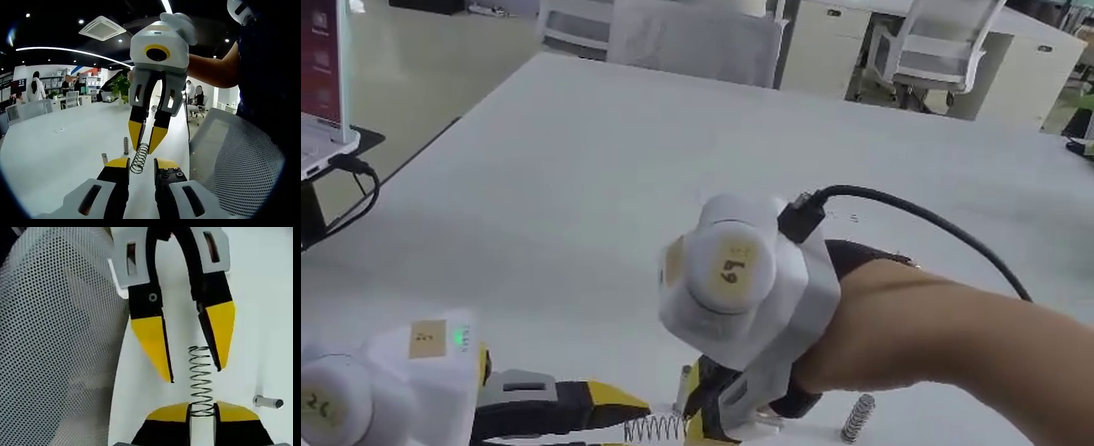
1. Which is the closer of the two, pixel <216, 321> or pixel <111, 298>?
Pixel <216, 321>
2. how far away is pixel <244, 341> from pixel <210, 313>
Roughly 5.7 in
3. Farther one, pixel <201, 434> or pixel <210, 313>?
Pixel <201, 434>
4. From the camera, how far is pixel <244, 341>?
Roughly 8.6 in
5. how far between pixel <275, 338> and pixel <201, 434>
Roughly 6.8 in
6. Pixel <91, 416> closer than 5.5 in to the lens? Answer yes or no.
No
